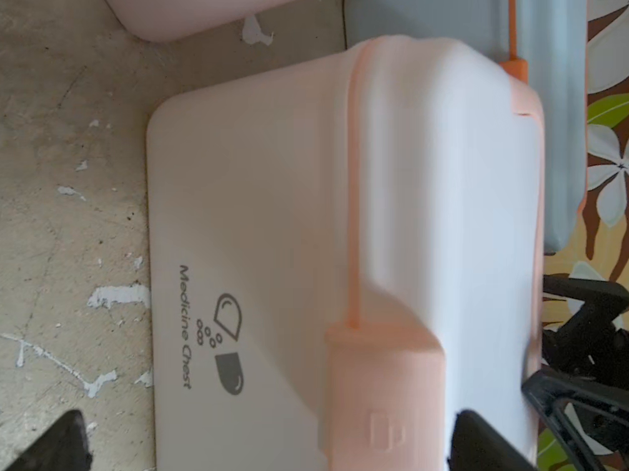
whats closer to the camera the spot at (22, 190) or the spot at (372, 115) the spot at (372, 115)
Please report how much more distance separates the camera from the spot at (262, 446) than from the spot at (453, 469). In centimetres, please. 7cm
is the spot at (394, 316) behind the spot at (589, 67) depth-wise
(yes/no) no
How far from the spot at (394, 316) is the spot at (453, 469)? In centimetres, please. 4cm
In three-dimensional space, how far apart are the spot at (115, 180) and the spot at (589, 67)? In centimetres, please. 75cm
